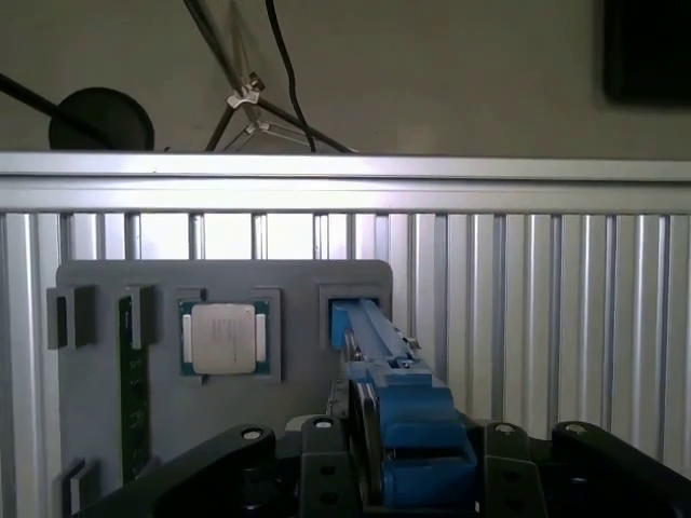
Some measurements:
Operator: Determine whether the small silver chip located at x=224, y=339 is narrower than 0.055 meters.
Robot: yes
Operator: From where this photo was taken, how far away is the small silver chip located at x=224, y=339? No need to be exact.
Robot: roughly 0.25 meters
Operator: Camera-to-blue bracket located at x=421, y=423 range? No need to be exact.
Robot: roughly 0.11 meters
